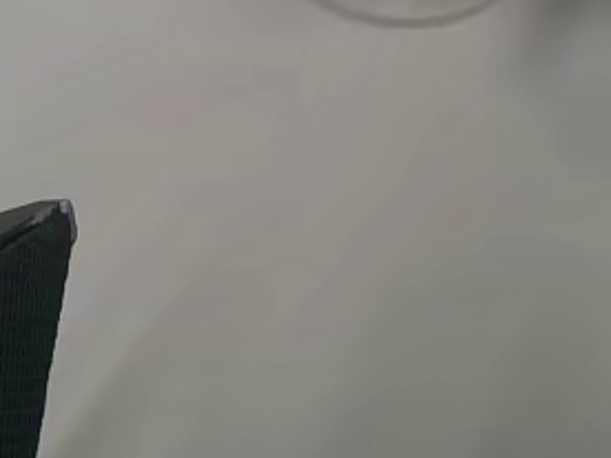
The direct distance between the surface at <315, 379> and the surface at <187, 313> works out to 3.1 cm.
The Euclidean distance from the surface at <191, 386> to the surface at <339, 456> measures 3.2 cm.
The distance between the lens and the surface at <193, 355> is 17.8 cm.
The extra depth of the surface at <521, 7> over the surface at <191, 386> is 7.2 cm.
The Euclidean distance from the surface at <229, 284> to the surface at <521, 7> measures 12.2 cm.
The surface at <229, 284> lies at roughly 18.9 cm from the camera.
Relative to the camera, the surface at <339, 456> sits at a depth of 16.2 cm.
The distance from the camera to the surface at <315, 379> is 17.3 cm.
